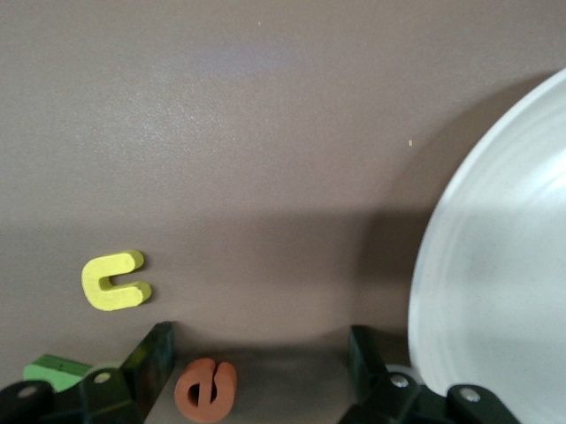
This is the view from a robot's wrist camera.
Is the spot at x=551, y=54 at less than 7 cm from the camera? Return JSON. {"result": false}
Is the spot at x=155, y=223 at less than 30 cm from the camera? Return JSON. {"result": true}
Is the spot at x=455, y=140 at less than 30 cm from the camera? Return JSON. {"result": true}
Is the spot at x=315, y=348 at less than 6.6 cm from the camera? Return JSON. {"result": false}
